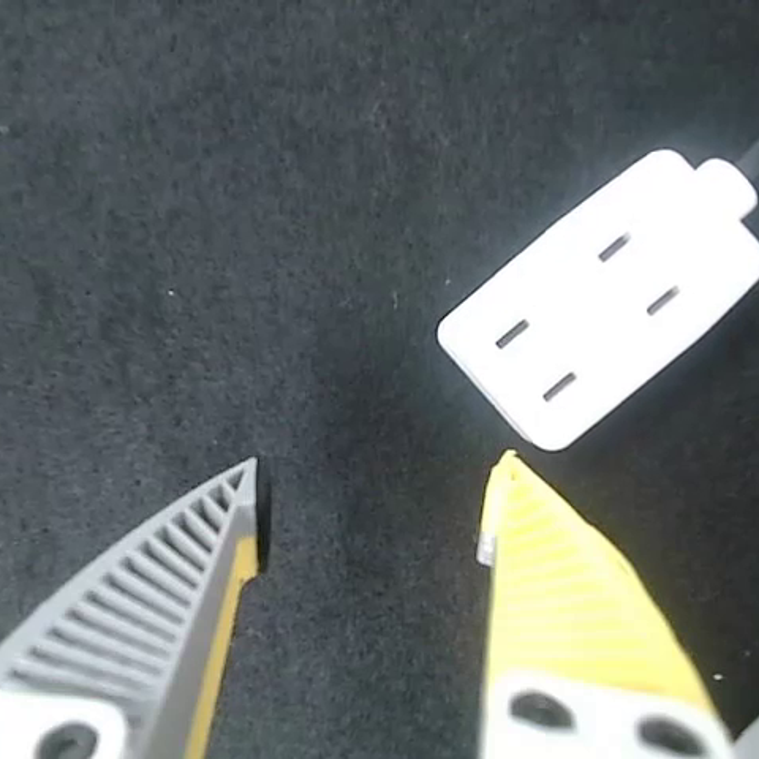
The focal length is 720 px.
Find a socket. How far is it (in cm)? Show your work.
Position in the image: (603, 293)
Opposite edges: (610, 181), (721, 317)
Apparent span = √((721 − 610)² + (317 − 181)²) = 176 px
Physical span ≈ 2.9 cm
Distance = focal length × physical span ÷ apparent span = 720 × 2.9 ÷ 176 = 11.9 cm
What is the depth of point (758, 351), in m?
0.137
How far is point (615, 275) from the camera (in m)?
0.120
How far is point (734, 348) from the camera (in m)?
0.137
